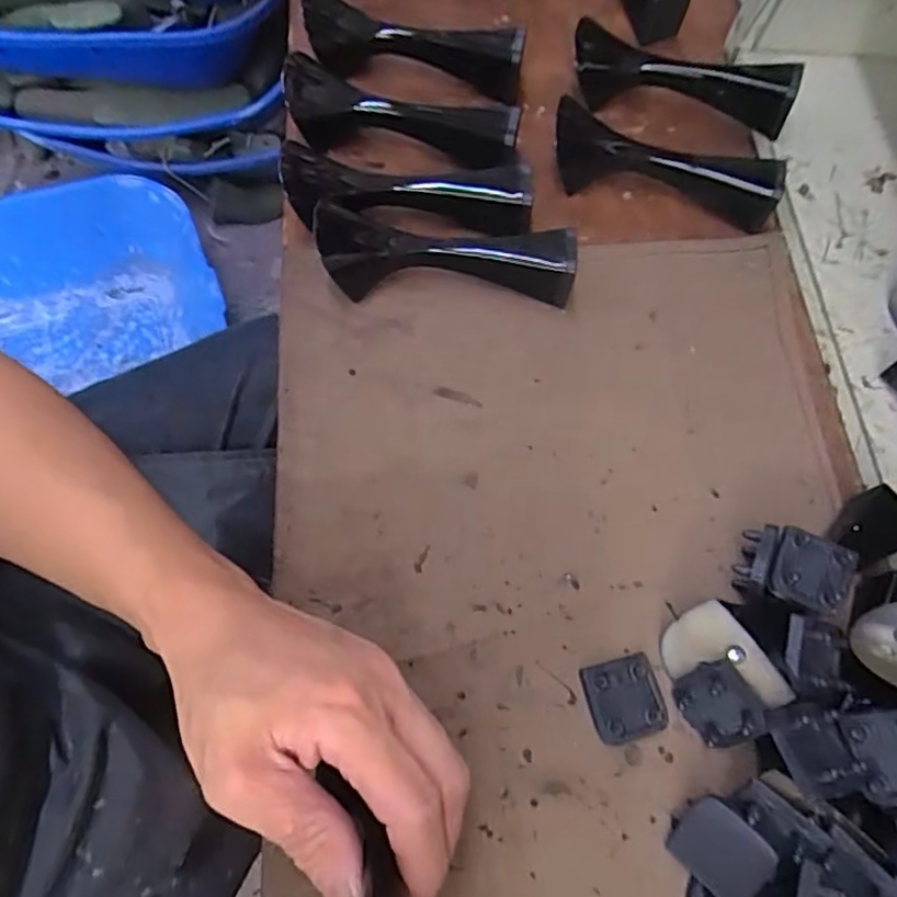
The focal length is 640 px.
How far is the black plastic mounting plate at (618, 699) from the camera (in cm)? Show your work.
Edges: (610, 660), (637, 740)
Real size ≈ 3.7 cm
Apparent size = √((637 − 610)² + (740 − 660)²) = 84 px
Depth = focal length × real size ÷ apparent size = 640 × 3.7 ÷ 84 = 28.2 cm
